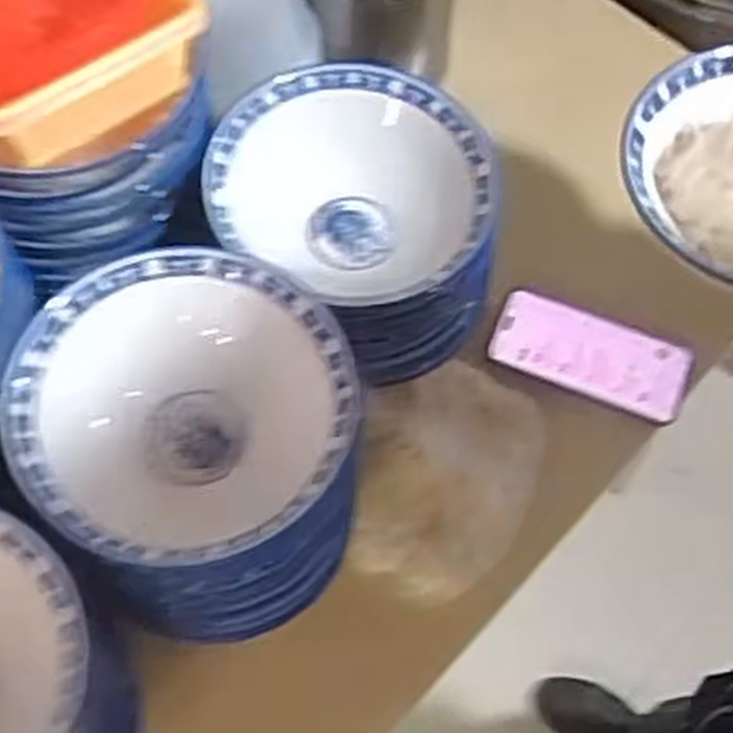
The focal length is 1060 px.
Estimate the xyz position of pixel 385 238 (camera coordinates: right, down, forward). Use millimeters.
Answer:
(14, -94, 788)

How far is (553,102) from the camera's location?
1.051 metres

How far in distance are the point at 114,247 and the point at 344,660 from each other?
34.2 cm

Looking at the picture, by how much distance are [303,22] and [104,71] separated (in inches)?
13.68

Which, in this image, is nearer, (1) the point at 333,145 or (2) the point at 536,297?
(1) the point at 333,145

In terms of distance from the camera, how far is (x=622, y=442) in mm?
846

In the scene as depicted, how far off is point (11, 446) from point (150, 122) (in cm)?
23.2

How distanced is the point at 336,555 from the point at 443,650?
11.2cm

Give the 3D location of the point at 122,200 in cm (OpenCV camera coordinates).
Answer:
(-16.6, -11.2, 72.8)

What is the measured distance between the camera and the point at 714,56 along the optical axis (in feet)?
2.394

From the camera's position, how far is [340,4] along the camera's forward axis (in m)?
0.951

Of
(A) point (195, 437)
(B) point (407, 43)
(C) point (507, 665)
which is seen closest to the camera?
(A) point (195, 437)

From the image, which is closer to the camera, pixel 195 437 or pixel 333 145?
pixel 195 437

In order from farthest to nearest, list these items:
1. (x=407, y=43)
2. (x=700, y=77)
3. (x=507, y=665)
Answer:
1. (x=507, y=665)
2. (x=407, y=43)
3. (x=700, y=77)

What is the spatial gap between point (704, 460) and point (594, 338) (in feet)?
2.060

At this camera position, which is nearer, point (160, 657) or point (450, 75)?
point (160, 657)

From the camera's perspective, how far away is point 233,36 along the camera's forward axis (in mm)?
909

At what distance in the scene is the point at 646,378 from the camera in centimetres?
89.1

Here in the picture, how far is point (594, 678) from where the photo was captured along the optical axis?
151.0 centimetres

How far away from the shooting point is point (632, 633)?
149.3 cm

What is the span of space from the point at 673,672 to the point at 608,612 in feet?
0.412

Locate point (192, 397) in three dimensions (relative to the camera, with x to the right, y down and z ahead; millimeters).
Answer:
(-111, 20, 673)

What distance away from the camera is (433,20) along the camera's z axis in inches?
38.57
